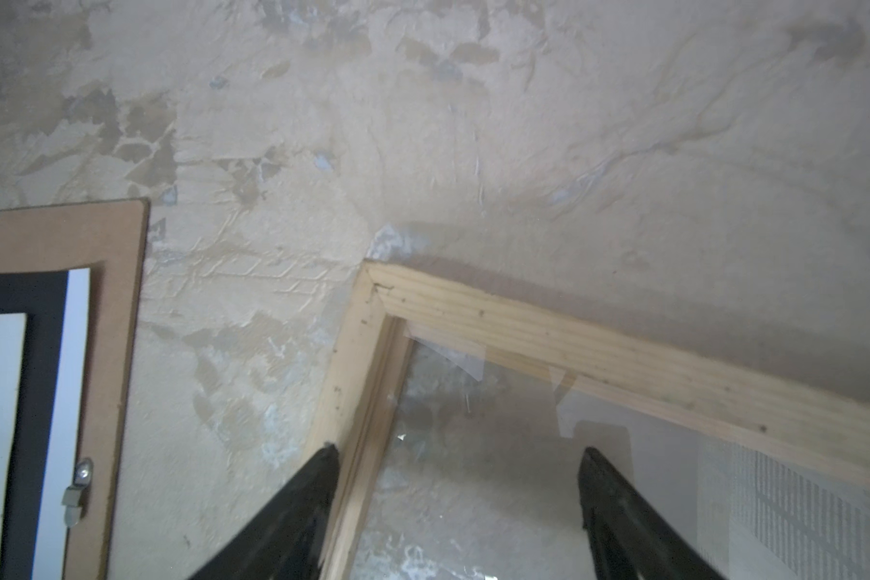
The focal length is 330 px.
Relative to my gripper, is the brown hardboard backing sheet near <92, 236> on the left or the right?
Left
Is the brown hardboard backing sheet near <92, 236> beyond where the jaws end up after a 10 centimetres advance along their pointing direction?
No
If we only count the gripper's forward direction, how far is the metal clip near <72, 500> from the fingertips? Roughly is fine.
0.02 metres
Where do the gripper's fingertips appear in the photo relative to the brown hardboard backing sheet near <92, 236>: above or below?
Below
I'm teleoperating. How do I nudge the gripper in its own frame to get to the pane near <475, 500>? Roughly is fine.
Right by 0.01 metres; down by 0.02 metres; forward by 0.01 metres
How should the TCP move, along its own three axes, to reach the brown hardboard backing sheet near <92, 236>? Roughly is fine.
Left by 0.17 metres; up by 0.04 metres; forward by 0.09 metres
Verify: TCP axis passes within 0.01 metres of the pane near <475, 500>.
No
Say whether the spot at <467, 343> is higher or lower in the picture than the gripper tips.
Higher
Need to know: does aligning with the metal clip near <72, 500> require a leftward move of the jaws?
Yes
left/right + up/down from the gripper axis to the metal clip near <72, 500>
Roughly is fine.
Left by 0.16 metres; down by 0.05 metres
